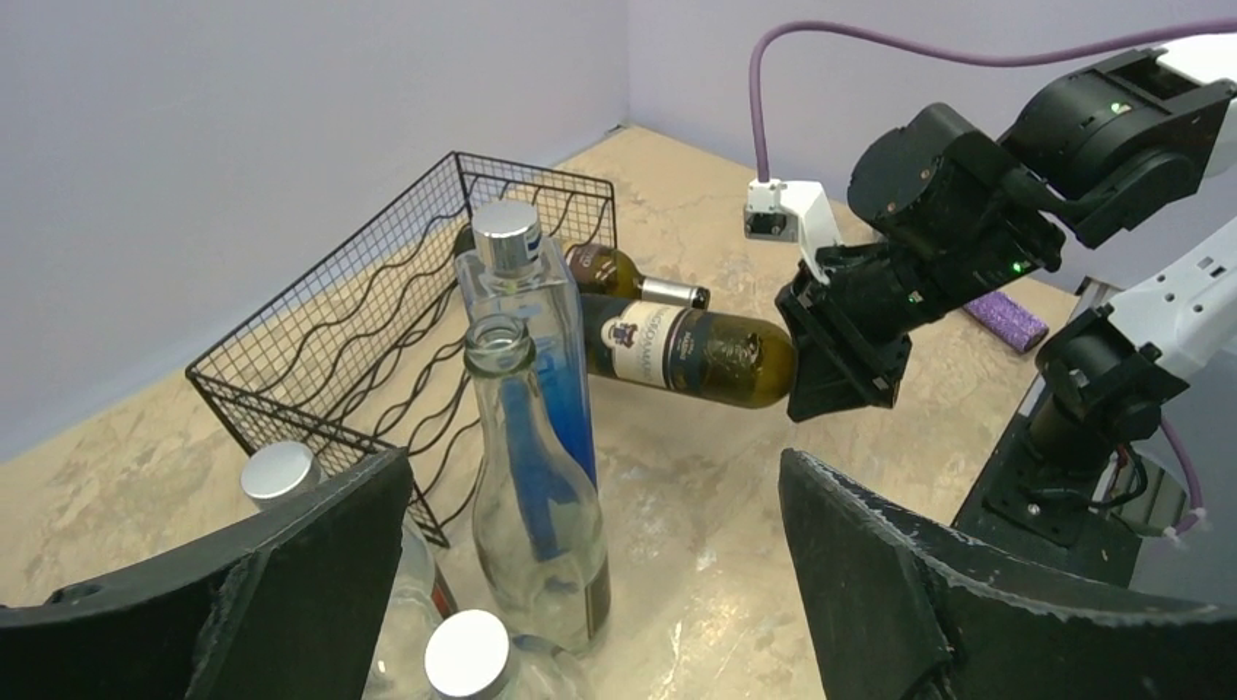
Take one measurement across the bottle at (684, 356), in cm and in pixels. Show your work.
Real size ≈ 6.8 cm
Endpoints: (679, 392), (692, 309)
Size in the image = sqrt((692 - 679)^2 + (392 - 309)^2) = 84 px
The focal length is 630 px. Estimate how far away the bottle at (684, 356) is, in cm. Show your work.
Depth = focal length * real size / size in the image = 630 * 6.8 / 84 = 51.0 cm
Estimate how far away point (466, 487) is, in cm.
56.6
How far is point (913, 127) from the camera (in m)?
0.329
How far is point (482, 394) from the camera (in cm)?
28.3
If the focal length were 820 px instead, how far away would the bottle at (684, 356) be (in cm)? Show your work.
Depth = focal length * real size / size in the image = 820 * 6.8 / 84 = 66.4 cm
